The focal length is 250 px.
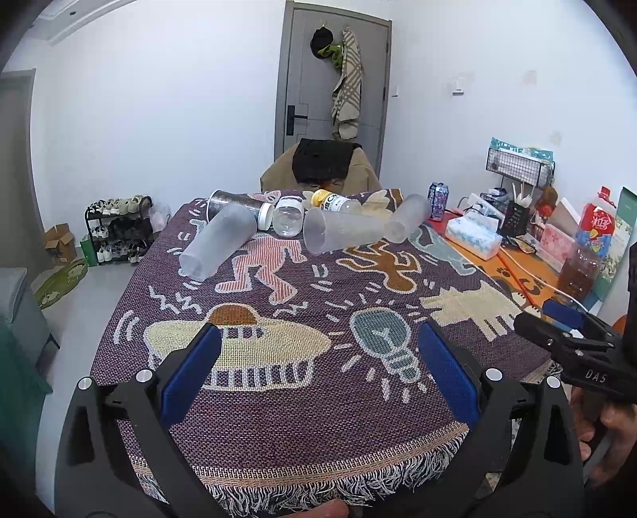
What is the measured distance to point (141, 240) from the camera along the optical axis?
5.215ft

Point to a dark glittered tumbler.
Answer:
(235, 201)

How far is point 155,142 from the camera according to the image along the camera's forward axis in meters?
1.402

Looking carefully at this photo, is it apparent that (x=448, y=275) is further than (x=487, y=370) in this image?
Yes

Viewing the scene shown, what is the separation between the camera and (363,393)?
8.66 inches

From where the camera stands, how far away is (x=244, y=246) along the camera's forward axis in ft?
1.530

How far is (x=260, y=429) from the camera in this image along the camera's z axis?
0.579 ft

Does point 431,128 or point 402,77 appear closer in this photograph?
point 431,128

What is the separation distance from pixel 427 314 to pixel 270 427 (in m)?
0.261

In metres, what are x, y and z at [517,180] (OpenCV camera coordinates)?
(0.714, -0.270, 0.633)

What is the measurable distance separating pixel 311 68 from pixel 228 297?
1.835 metres

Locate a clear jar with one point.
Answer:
(288, 220)

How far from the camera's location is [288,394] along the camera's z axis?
0.703 ft

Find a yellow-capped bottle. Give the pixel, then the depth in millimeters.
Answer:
[335,201], 585 millimeters

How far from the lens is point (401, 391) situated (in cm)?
22.1

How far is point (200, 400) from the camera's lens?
0.627 feet

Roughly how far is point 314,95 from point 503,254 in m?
1.674

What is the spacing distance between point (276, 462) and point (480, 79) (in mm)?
1507

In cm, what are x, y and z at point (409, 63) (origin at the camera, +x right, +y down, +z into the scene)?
(66.5, -140.0, 128.4)
